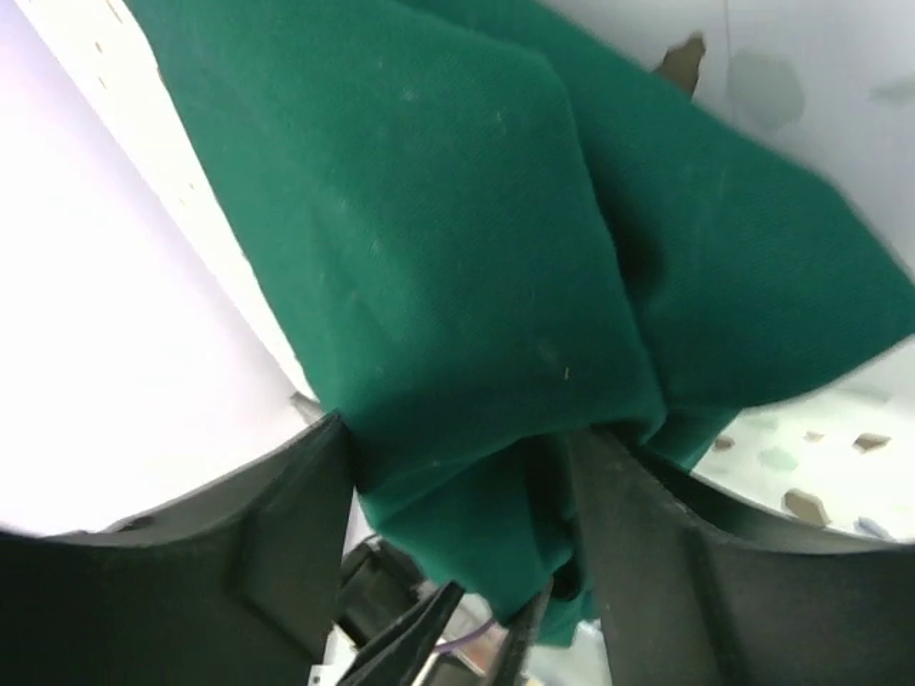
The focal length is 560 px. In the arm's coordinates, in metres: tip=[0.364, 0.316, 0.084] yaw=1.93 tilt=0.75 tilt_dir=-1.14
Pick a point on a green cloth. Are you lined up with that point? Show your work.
Green cloth: pixel (506, 243)
Where the gripper would land, going straight down: (463, 419)
Gap right in the picture: about 0.007 m
Gap up in the picture: about 0.065 m
Picture right, in the arm's axes = (cos(yaw), sin(yaw)) = (cos(1.93), sin(1.93)) = (-0.352, 0.936)
Picture up, in the arm's axes = (-sin(yaw), cos(yaw)) = (-0.936, -0.352)
Move = gap right * picture right + gap up * picture up = 0.007 * (-0.352, 0.936) + 0.065 * (-0.936, -0.352) = (-0.063, -0.016) m
New position = tip + move = (0.364, 0.316) + (-0.063, -0.016) = (0.301, 0.300) m
Length of the move = sqrt((-0.063)^2 + (-0.016)^2) = 0.065 m
Lined up (within 0.02 m)? 0.065 >= 0.02, so no
